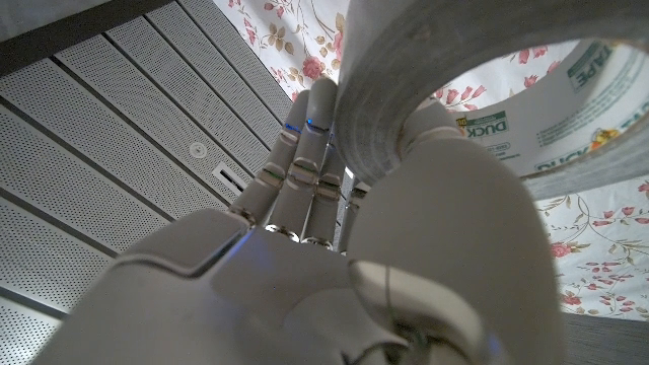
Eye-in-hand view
Operator: What's the distance from my viewpoint to pixel (174,151), in cm?
Robot: 101.3 cm
Operator: Tell me the distance from the viewpoint to pixel (245,52). (Unit: cm)
Robot: 134.2 cm
Operator: which one is more distant pixel (116,154) or pixel (212,159)
Robot: pixel (212,159)
Operator: Could you figure out which of pixel (264,100) and pixel (142,153) is farther away?
Robot: pixel (264,100)
Operator: Could you check if pixel (148,79) is closer to the camera than 60 cm?
Robot: no
Operator: how far between pixel (212,159) and pixel (245,52)
(Unit: cm)
Robot: 66.5 cm
